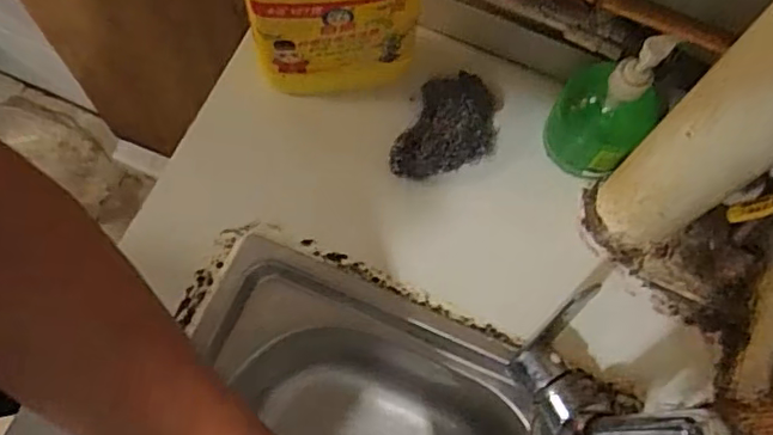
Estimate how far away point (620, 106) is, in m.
0.54
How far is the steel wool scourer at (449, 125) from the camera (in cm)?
63.1
